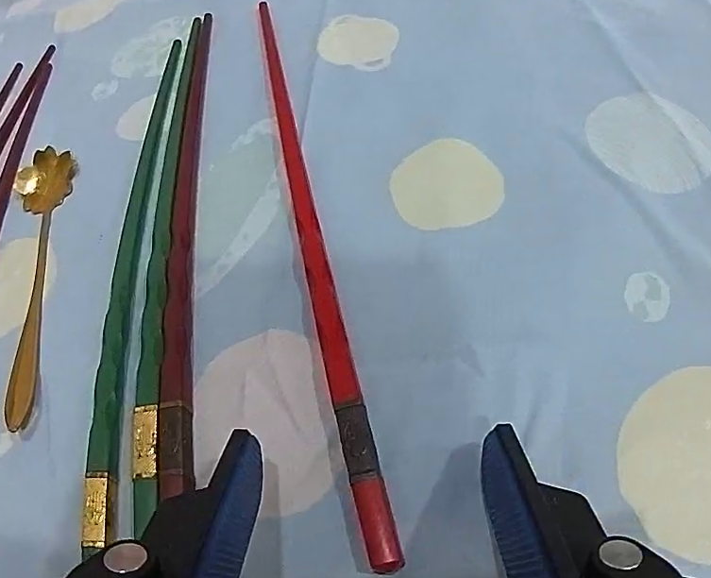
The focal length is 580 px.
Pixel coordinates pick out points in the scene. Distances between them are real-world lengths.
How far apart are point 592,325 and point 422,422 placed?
0.049 m

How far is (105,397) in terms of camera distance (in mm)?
147

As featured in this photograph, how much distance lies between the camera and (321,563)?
0.118m

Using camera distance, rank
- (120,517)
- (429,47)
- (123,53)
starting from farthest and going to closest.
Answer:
(123,53) > (429,47) > (120,517)

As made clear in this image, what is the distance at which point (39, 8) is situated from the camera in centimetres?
31.8

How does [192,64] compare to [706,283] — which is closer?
[706,283]

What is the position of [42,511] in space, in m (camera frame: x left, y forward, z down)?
(0.085, 0.133, 0.059)

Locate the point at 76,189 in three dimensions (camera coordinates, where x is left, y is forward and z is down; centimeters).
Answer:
(10.7, 20.4, -3.8)

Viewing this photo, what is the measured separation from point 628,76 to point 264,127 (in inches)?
5.25

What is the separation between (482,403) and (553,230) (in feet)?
0.180

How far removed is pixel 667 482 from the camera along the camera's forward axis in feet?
0.371

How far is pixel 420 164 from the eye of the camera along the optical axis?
0.177 metres

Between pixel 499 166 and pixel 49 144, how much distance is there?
18.7cm

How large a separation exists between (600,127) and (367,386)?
0.114m

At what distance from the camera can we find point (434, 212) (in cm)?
16.6

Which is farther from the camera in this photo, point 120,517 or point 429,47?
point 429,47

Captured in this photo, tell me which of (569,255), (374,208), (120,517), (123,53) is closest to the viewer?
(120,517)

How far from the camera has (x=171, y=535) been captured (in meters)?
0.084

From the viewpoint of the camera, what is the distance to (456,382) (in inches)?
5.37

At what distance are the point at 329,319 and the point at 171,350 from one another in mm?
43

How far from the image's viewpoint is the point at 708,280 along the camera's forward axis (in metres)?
0.138

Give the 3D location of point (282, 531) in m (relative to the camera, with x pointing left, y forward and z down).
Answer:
(0.017, 0.123, 0.054)

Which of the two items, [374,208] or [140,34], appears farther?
[140,34]
